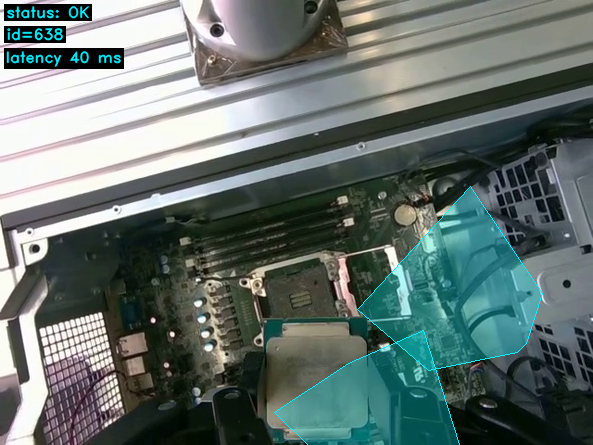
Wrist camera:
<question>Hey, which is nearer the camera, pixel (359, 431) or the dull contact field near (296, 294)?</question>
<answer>The nearer one is pixel (359, 431).</answer>
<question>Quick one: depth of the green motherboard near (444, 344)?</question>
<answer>Close to 33.5 cm.</answer>
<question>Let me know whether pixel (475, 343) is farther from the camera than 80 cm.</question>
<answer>No.</answer>
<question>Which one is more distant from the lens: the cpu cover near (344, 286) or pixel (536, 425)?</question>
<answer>The cpu cover near (344, 286) is deeper.</answer>
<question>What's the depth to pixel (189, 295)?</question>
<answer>The depth is 34.3 cm.</answer>
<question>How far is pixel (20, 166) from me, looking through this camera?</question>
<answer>I'd estimate 37.7 cm.</answer>
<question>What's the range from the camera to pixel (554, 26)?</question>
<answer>Roughly 37.1 cm from the viewpoint.</answer>
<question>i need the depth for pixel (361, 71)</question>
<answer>I'd say 37.9 cm.</answer>
